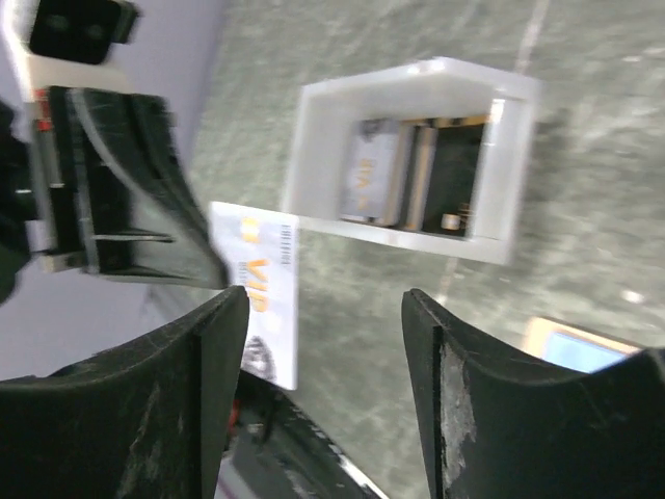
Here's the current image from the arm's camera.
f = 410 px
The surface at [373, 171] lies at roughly 35.3 centimeters from the camera.
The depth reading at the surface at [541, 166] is 27.9 centimeters.
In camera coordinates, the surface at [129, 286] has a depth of 69.4 centimeters.
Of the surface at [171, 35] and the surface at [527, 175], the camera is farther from the surface at [171, 35].
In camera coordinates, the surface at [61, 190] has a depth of 21.3 centimeters.
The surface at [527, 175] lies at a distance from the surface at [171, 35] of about 56.7 centimeters.
